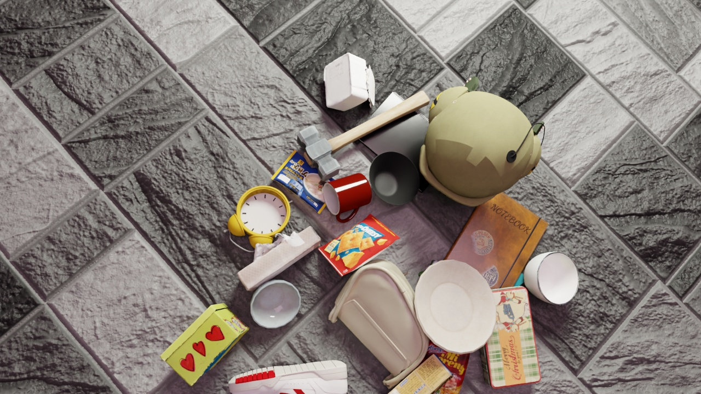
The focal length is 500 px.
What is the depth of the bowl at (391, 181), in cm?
113.0
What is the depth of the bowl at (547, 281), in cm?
111.0
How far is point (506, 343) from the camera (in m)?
1.057
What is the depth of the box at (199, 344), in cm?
94.5
